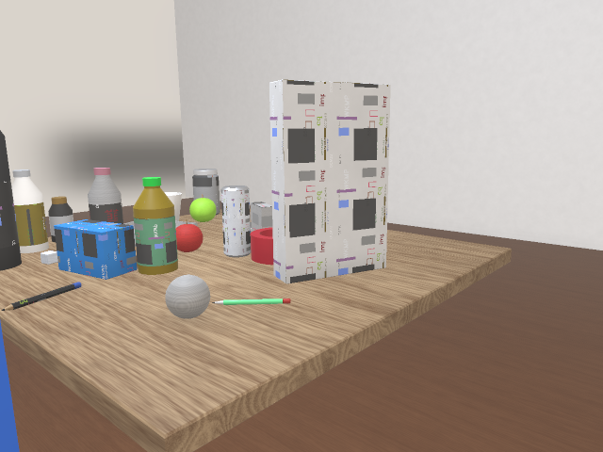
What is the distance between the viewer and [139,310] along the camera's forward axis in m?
0.657

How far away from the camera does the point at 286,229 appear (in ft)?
2.429

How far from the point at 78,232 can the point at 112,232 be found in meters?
0.062

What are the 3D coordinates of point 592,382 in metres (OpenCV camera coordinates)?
(1.018, 0.549, 1.641)

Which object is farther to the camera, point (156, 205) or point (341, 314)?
point (156, 205)

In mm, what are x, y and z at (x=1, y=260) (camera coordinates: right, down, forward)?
(-526, 60, 852)

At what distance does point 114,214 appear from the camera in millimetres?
945

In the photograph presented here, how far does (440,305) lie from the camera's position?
238.8 cm

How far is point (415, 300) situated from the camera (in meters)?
0.678

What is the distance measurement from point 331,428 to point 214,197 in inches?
30.20

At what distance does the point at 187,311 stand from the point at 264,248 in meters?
0.284

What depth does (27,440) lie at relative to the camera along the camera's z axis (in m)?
1.401

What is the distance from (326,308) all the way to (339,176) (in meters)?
0.224

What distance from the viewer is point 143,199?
0.803 meters

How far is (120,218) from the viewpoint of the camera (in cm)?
95.9

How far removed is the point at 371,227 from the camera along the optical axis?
0.809 m

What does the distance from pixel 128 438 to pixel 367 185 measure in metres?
1.100

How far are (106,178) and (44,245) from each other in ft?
0.678

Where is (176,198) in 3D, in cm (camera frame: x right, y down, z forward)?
(-32.4, -7.3, 124.7)
